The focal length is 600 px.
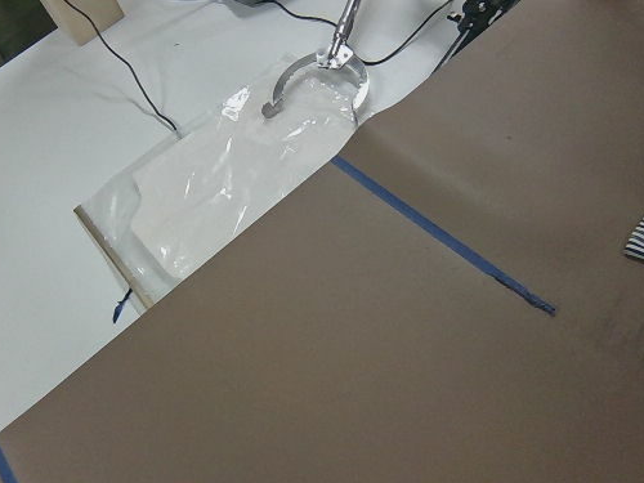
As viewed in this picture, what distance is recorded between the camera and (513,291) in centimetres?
48.5

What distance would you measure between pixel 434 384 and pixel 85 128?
0.656 m

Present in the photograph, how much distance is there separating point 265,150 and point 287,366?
1.174 ft

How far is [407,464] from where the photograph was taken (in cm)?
43.0

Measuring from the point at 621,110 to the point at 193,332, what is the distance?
43.9cm

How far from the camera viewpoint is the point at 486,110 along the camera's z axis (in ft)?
1.950

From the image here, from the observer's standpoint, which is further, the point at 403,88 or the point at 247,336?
the point at 403,88

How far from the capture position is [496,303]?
1.582 feet

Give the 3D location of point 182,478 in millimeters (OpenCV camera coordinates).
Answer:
(-108, 183, 456)

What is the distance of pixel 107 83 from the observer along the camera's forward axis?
918 mm

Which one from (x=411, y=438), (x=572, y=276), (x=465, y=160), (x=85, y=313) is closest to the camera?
(x=411, y=438)

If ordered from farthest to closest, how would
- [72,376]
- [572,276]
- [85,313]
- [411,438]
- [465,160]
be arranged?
[85,313], [465,160], [72,376], [572,276], [411,438]

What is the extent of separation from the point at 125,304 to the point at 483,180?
41.3 cm

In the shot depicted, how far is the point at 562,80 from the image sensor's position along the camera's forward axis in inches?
23.47

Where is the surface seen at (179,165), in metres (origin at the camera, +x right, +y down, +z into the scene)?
(-0.187, -0.100, 0.782)

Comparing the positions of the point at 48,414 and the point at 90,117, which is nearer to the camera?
the point at 48,414

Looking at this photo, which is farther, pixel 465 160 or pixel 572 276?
pixel 465 160

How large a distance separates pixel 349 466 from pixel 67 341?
0.392 m

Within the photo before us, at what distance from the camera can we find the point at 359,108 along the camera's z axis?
777 mm

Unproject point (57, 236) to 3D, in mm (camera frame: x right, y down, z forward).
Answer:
(-342, -7, 762)

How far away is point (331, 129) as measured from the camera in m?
0.766

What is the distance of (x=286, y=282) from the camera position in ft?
1.745

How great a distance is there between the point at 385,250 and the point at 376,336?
0.271ft
